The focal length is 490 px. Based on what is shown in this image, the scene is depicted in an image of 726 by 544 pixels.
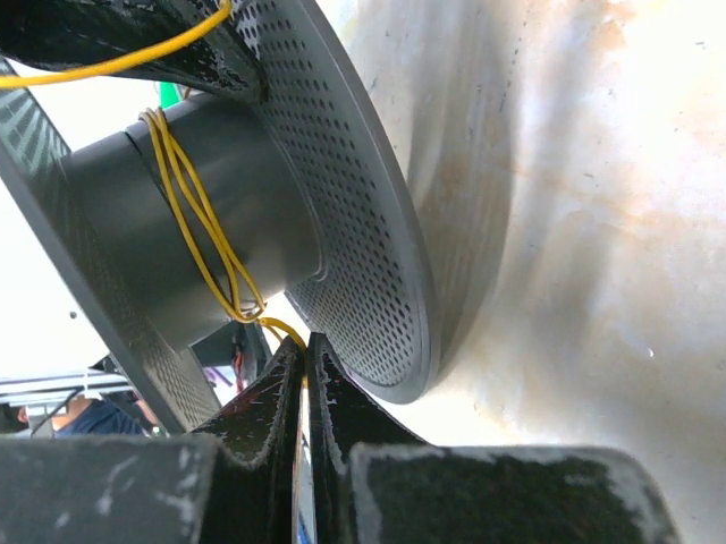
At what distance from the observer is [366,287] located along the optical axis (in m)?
0.153

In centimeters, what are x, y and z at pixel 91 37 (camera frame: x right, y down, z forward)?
(-7.9, -6.8, 13.5)

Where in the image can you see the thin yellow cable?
(201, 221)

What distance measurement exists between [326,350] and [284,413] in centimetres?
3.9

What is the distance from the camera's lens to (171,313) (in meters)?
0.158

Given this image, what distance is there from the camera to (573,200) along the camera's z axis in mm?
110

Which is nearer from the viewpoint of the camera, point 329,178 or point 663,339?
point 663,339

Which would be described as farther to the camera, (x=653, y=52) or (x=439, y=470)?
(x=653, y=52)

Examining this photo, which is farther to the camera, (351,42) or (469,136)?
(351,42)

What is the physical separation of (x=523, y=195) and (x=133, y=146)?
0.387ft

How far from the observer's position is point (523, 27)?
0.396 ft

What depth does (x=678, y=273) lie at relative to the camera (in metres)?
0.090

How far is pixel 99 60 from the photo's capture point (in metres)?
0.139

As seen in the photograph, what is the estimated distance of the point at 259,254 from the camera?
165 millimetres

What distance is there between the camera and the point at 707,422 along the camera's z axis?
86mm

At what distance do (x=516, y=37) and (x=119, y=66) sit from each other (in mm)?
106

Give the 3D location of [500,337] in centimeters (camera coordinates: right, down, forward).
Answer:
(3.7, 1.8, 13.5)

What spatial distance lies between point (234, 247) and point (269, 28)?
0.069m
